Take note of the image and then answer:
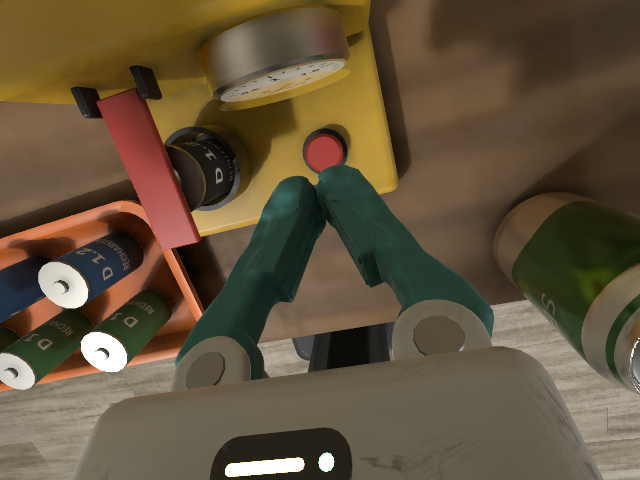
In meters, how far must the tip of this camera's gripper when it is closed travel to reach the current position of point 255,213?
0.109

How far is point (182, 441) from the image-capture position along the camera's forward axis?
48 millimetres

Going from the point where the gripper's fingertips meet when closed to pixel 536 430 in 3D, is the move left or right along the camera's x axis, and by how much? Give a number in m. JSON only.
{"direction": "right", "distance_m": 0.024}

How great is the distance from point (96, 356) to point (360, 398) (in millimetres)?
241

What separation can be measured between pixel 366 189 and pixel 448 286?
42 mm

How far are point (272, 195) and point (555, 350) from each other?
1.534 m

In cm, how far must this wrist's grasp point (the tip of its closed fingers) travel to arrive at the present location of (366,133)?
9.2

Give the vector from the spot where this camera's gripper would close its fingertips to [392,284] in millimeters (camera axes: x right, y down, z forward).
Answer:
(18, 28, -37)

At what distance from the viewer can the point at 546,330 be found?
1.237m

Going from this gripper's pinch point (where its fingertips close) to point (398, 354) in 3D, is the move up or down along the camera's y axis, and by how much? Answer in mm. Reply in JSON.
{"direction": "down", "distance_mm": 39}

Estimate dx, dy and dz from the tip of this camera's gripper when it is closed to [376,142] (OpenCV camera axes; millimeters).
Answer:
(33, -41, 76)

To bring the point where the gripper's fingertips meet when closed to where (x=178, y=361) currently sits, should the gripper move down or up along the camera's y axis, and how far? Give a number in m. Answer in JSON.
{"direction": "down", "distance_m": 0.046}

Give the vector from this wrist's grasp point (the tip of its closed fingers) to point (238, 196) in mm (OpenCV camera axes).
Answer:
(-54, -11, 94)

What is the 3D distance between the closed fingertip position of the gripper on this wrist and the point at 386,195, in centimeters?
11.6

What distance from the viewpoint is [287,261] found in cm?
9.6

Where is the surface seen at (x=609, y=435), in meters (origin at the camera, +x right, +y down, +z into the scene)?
(1.202, 0.812, 1.371)

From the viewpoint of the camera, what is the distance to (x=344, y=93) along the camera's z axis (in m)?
0.190

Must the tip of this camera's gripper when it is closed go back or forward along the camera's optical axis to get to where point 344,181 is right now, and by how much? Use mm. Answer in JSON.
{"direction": "back", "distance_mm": 18}

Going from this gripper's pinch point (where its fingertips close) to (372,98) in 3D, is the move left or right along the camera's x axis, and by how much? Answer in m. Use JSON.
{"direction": "right", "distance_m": 0.030}

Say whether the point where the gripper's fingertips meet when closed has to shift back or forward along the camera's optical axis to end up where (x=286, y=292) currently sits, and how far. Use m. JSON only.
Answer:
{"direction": "back", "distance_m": 0.025}
